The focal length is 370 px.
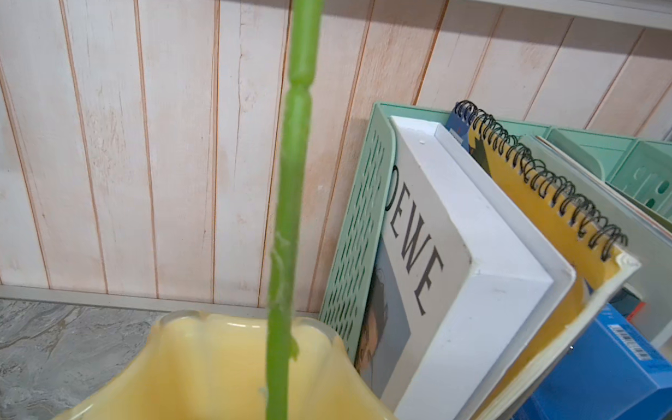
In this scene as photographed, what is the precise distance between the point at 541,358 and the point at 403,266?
0.089 meters

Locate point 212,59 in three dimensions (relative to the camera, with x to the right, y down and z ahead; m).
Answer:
(-0.125, -0.140, 0.362)

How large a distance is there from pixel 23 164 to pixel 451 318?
18.80 inches

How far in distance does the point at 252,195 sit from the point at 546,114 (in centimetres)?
32.4

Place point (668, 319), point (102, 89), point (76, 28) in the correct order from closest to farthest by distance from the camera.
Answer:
point (668, 319)
point (76, 28)
point (102, 89)

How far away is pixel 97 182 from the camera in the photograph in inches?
15.95

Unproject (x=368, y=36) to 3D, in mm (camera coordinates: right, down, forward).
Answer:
(27, -153, 372)

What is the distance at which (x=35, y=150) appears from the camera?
0.380 m

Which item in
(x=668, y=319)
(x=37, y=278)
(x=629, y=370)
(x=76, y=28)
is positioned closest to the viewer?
(x=629, y=370)

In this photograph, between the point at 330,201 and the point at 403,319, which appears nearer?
the point at 403,319

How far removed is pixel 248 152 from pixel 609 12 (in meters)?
0.347

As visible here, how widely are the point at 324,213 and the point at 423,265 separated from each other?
237 mm

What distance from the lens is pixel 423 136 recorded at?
320 millimetres

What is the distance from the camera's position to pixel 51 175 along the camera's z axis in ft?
1.293

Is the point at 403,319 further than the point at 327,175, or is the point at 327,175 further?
the point at 327,175

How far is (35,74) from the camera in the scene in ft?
1.134

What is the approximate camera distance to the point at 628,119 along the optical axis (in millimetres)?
437

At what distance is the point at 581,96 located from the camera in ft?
1.380

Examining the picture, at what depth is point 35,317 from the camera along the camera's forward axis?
15.47 inches

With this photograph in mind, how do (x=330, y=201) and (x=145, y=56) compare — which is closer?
(x=145, y=56)

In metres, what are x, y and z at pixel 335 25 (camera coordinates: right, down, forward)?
(-0.004, -0.162, 0.363)

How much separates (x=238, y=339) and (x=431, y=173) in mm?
162

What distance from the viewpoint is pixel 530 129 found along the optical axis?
40.3 centimetres
